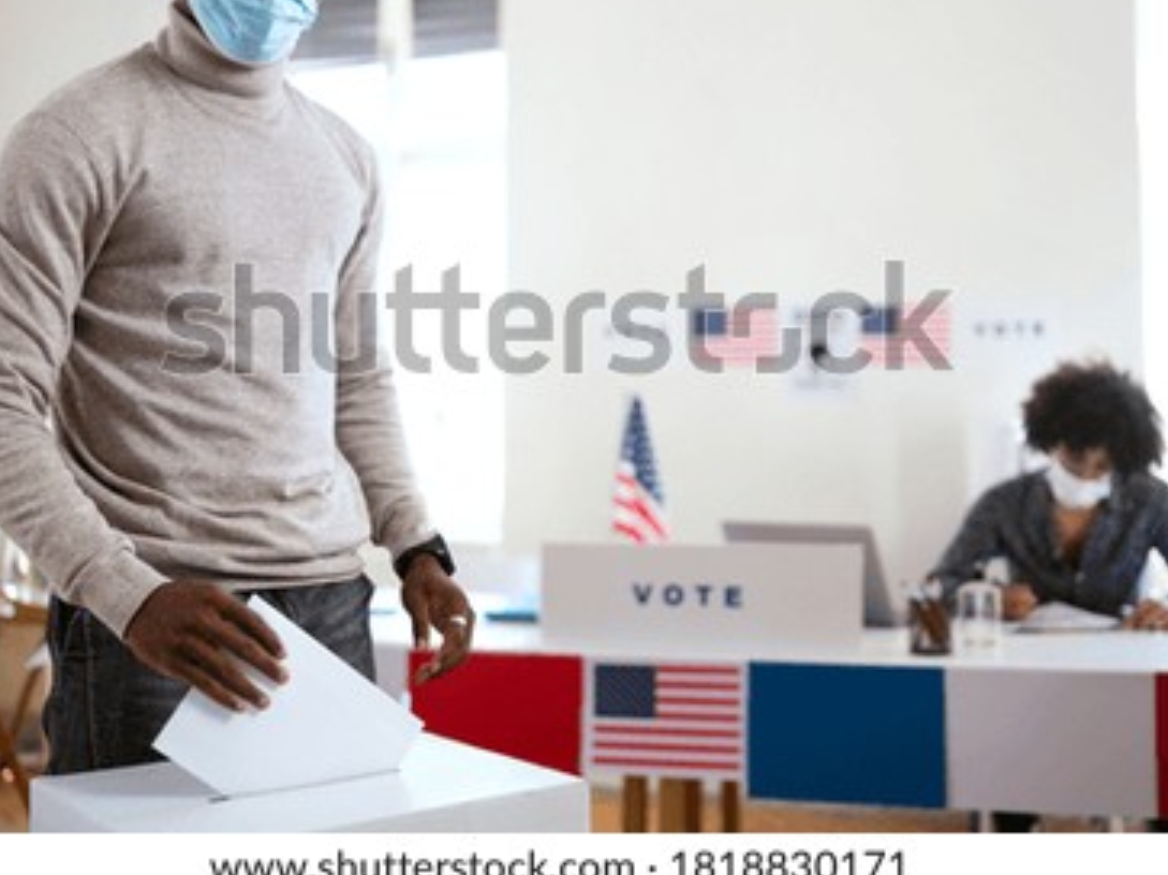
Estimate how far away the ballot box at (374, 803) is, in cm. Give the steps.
Edge pixels: (31, 783), (584, 783)
Physical size: about 36.5 cm
Size in the image = 584 - 31 = 553 px
Focal length: about 1480 px
Distance = focal length * physical size / size in the image = 1480 * 36.5 / 553 = 97.7 cm
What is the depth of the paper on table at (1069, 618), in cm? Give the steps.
Edge pixels: (1019, 622), (1120, 621)
Physical size: about 20.2 cm
Size in the image = sqrt((1120 - 1019)^2 + (622 - 621)^2) = 101 px
Distance = focal length * physical size / size in the image = 1480 * 20.2 / 101 = 296.0 cm
